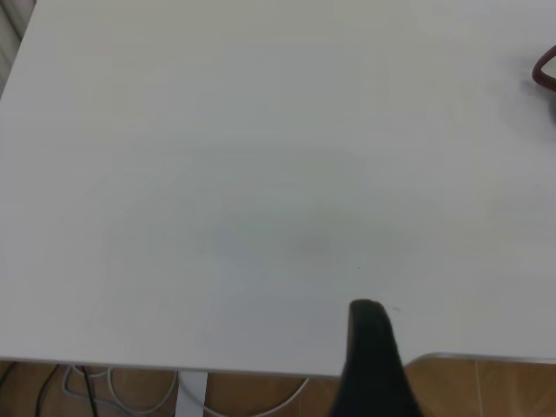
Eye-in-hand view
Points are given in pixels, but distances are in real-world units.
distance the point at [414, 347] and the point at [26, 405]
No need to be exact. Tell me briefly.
1.14m or so.
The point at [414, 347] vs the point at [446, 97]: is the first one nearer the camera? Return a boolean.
true
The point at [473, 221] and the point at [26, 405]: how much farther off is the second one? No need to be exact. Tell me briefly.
My estimate is 0.76m.
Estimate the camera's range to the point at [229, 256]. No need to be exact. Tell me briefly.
Approximately 0.50m.
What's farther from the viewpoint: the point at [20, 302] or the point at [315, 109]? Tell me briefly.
The point at [315, 109] is the farther one.
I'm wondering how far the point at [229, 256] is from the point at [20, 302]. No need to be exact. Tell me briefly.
Close to 0.19m.
